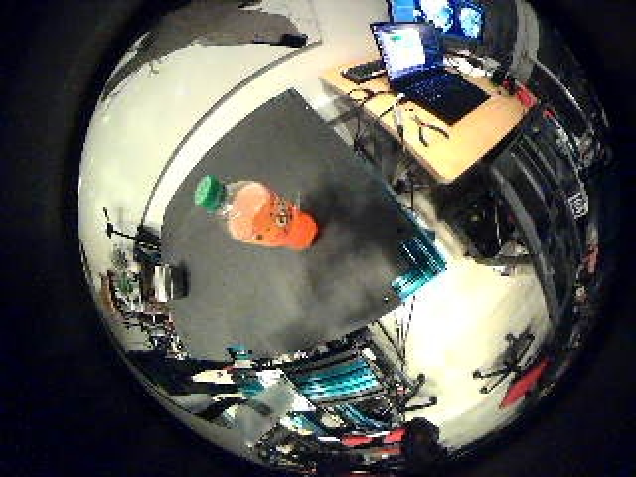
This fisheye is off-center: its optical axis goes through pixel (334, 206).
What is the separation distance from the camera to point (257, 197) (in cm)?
14.4

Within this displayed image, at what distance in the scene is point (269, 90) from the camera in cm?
59.6

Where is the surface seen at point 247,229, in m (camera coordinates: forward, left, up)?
(0.137, 0.099, -0.027)

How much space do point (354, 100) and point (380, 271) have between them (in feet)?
1.704

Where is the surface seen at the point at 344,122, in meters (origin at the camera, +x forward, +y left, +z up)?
(0.987, -0.006, 0.567)

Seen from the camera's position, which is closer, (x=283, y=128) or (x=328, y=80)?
(x=283, y=128)

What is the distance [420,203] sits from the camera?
1.060 m

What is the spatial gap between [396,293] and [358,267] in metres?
0.082

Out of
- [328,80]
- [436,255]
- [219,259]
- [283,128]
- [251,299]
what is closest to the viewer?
[436,255]

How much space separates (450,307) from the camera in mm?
761

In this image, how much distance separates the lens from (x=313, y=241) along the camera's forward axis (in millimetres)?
296

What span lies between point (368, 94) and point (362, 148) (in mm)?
760

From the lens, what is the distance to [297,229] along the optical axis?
215 mm

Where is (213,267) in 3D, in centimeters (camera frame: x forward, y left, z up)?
(33.6, 38.8, -19.2)

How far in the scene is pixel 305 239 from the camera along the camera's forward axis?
250 millimetres

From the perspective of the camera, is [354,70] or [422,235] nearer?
[422,235]

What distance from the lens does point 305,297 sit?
10.23 inches

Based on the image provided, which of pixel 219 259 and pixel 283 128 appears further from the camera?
pixel 283 128

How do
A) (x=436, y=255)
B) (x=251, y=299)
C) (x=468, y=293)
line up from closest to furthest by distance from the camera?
1. (x=436, y=255)
2. (x=251, y=299)
3. (x=468, y=293)

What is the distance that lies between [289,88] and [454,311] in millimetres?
1710

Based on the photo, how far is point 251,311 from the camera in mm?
269

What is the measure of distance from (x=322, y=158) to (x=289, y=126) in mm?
225

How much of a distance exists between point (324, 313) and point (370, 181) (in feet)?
0.905
